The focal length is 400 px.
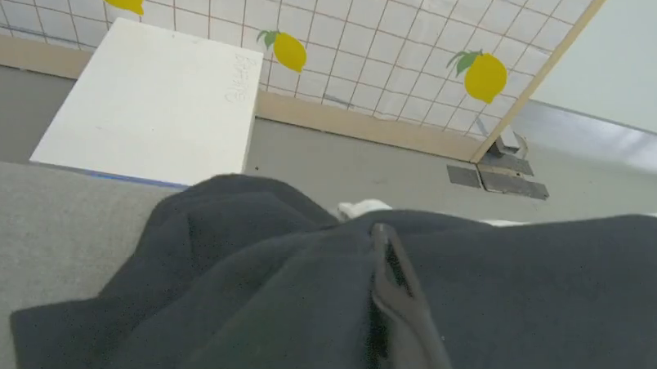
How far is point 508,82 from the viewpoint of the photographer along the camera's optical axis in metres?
0.698

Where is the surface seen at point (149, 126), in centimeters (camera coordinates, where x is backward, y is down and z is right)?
(-51.2, -7.2, -22.1)

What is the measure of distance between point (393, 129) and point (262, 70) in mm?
270

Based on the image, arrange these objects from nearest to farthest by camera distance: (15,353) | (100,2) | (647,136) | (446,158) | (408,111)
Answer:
1. (15,353)
2. (100,2)
3. (408,111)
4. (446,158)
5. (647,136)

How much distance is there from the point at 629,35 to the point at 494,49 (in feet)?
1.366

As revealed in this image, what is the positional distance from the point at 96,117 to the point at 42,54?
0.274 meters

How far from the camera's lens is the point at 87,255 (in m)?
0.177

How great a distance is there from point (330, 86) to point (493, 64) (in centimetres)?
27.9

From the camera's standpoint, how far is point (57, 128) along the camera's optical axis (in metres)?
0.480

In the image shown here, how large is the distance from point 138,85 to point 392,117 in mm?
432

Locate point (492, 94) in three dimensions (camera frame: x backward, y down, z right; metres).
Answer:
(-0.718, -0.165, 0.297)

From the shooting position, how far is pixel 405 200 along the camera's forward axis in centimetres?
75.7

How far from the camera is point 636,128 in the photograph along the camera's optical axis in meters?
1.020

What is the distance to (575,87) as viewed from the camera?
922 millimetres

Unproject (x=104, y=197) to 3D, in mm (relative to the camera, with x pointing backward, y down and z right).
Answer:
(-204, 6, -112)

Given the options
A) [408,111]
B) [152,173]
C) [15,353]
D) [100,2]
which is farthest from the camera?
[408,111]

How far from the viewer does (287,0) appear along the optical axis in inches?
23.47

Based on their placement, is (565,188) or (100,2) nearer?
(100,2)

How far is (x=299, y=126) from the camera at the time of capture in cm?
79.6

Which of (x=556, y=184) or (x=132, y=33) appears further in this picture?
(x=556, y=184)

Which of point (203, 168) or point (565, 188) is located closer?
point (203, 168)

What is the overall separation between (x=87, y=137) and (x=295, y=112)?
14.29 inches

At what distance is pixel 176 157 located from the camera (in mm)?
493
